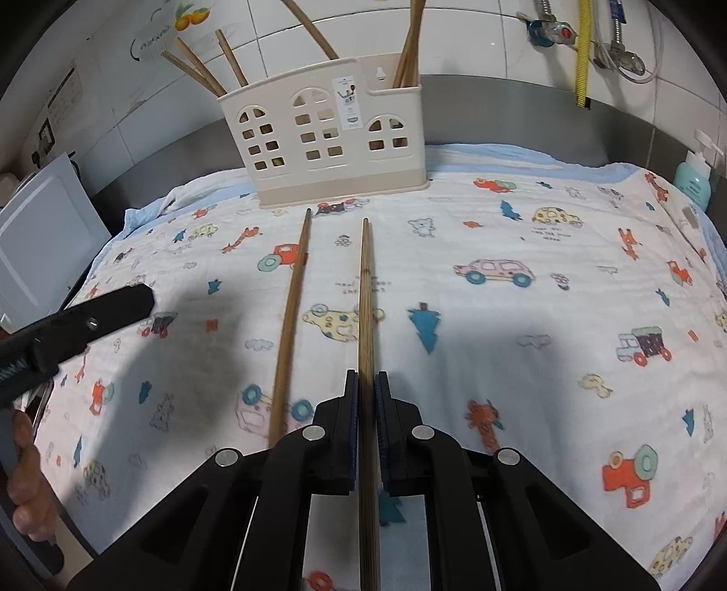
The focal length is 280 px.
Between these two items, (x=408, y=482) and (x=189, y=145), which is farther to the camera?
(x=189, y=145)

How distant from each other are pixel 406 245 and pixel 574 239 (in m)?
0.148

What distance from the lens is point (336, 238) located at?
22.3 centimetres

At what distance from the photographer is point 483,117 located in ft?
0.931

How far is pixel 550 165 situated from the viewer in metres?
0.281

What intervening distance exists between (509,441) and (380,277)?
126 millimetres

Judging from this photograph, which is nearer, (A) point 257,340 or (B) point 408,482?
(B) point 408,482

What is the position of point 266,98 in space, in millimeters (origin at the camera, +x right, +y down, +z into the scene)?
(-88, -191, 190)

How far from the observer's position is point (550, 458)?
94mm

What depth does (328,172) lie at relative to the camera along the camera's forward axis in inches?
9.93

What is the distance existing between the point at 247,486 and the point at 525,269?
0.647ft

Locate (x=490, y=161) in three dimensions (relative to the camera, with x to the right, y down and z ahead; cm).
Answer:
(16.3, -18.8, 29.3)

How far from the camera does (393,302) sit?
0.554ft

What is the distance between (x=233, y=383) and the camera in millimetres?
151

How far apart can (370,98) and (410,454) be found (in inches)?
9.92

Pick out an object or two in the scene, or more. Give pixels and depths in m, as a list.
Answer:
- cloth (523,218): 0.206 m

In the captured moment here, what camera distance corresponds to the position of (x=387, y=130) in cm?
21.6

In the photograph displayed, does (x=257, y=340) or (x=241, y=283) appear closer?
(x=257, y=340)
